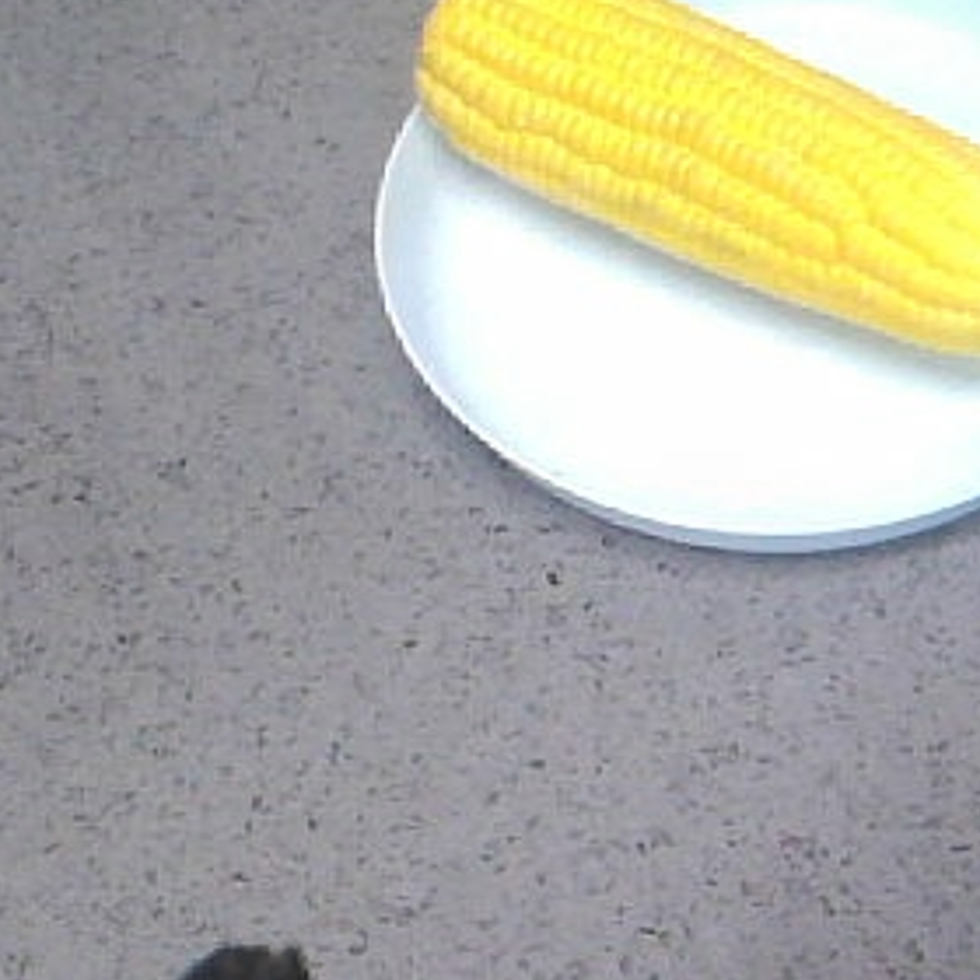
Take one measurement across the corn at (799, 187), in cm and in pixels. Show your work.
True size ≈ 4.5 cm
Edge pixels: (756, 287), (845, 86)
Apparent size = √((845 − 756)² + (287 − 86)²) = 220 px
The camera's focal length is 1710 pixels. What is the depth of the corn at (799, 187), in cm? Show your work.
Depth = focal length × true size / apparent size = 1710 × 4.5 / 220 = 35.0 cm
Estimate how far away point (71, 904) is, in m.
0.329
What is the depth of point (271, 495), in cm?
37.6
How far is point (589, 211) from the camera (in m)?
0.385
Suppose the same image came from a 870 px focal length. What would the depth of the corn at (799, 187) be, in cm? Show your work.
Depth = focal length × true size / apparent size = 870 × 4.5 / 220 = 17.8 cm
